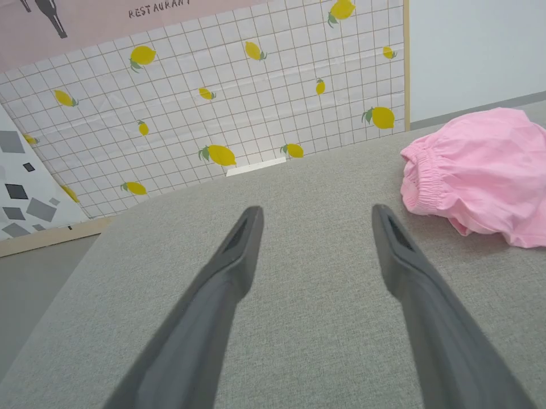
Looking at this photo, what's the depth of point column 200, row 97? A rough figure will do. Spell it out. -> eight hundred eighty-four millimetres
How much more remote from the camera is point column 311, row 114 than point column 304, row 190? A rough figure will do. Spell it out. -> five hundred forty millimetres
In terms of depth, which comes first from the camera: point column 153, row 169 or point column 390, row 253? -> point column 390, row 253
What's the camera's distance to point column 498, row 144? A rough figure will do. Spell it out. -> two hundred thirty-five millimetres
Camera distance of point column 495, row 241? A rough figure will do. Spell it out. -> two hundred thirty-three millimetres
